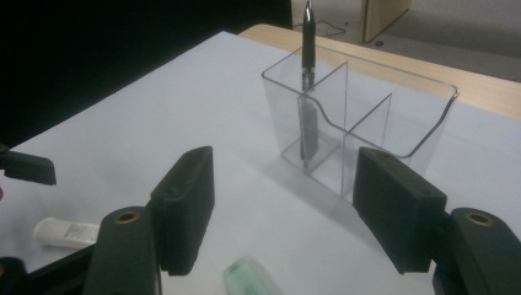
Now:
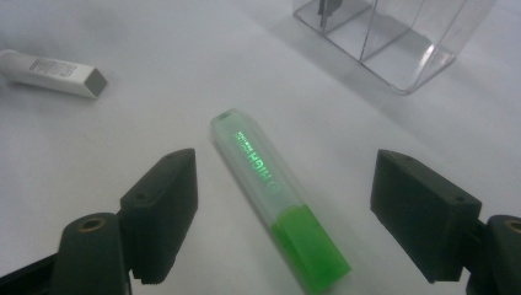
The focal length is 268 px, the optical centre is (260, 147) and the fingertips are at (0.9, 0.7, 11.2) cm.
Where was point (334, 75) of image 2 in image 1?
[322, 211]
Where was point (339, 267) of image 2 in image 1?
out of view
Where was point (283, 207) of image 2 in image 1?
out of view
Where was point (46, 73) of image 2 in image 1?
[77, 238]
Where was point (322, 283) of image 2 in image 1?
out of view
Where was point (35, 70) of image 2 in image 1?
[68, 237]
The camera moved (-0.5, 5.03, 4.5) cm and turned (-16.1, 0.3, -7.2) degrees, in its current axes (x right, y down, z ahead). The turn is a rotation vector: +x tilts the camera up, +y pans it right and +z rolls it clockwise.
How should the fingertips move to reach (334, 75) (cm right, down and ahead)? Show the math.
Match in image 1: (322, 211)
Lens distortion: small
With the camera's turn undone = (322, 211) rotated by (16.1, -0.3, 7.2) degrees = (315, 142)
Disparity in y = 142 − 75 = 67 px
Pixels from centre = 142 − 147 = -5 px
Depth = (focal length × move down − pixels from centre × move ahead) / disparity = (268 × 5.03 − (-5) × 4.5) / 67 = (1348.04 − (-22.5)) / 67 = 1370.54 / 67 = 20.5 cm
Right of the camera = (x − centre x) × depth / focal length = (334 − 260) × 20.5 / 268 = 5.7 cm
Down from the camera = (y − centre y) × depth / focal length = (75 − 147) × 20.5 / 268 = -5.5 cm
Offset = (right, down, depth) − fingertips = (5.7, -5.5, 20.5) − (0.9, 0.7, 11.2) = (4.8, -6.2, 9.3) cm
Between the fingers? no
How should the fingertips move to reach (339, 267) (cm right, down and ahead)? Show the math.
Match in image 1: out of view, so can't triangulate
Estimated depth ≈ 12.8 cm
Right of the camera = (x − centre x) × depth / focal length = (339 − 260) × 12.8 / 268 = 3.8 cm
Down from the camera = (y − centre y) × depth / focal length = (267 − 147) × 12.8 / 268 = 5.7 cm
Offset = (right, down, depth) − fingertips = (3.8, 5.7, 12.8) − (0.9, 0.7, 11.2) = (2.9, 5.0, 1.6) cm
Between the fingers? no
